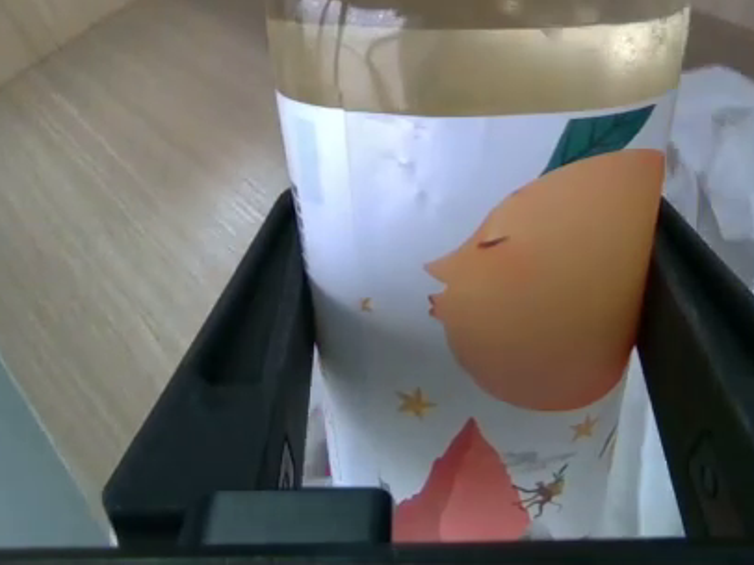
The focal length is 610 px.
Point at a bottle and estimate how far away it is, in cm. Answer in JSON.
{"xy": [481, 268], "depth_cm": 8.4}
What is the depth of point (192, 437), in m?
0.071
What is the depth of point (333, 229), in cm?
8.7
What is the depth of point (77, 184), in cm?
42.1
